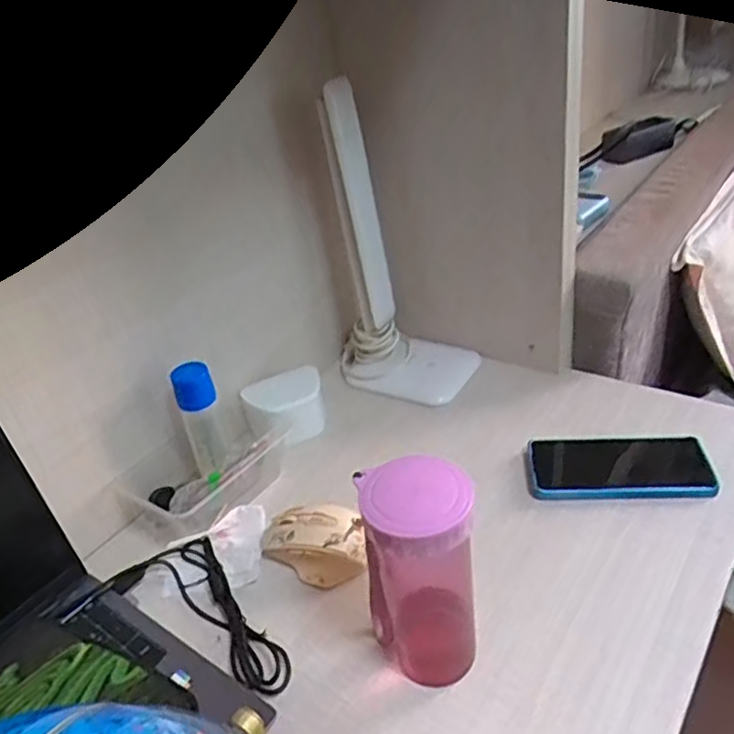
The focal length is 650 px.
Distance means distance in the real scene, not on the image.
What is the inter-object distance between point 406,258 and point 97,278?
399 millimetres

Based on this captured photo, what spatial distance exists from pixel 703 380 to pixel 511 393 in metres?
0.417

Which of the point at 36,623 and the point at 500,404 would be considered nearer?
the point at 36,623

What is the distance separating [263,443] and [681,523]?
39.3 cm

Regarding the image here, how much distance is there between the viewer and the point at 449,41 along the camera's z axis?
672 millimetres

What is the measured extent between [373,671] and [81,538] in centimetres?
30.1

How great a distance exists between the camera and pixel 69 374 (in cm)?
58.6

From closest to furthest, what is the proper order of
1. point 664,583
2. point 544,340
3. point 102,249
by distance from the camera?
point 664,583, point 102,249, point 544,340

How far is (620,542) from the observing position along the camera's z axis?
0.562 metres

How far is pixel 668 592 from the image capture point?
52.7 cm

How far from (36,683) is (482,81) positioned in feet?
2.201

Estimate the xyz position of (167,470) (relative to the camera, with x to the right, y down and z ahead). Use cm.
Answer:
(-21.1, 11.0, 68.2)

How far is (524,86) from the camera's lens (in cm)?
63.5

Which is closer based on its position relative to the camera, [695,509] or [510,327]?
[695,509]

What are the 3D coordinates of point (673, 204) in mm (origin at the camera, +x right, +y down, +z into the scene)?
(408, -217, 862)

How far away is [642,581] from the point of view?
1.767 feet

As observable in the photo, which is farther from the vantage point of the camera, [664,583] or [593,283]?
[593,283]

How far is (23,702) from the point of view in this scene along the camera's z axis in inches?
18.39

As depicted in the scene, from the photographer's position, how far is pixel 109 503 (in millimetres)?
632

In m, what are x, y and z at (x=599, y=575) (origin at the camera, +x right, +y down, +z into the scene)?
(0.195, 0.175, 0.542)

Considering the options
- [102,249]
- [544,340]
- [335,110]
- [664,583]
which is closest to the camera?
[664,583]

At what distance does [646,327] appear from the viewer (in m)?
0.827

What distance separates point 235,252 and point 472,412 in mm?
319
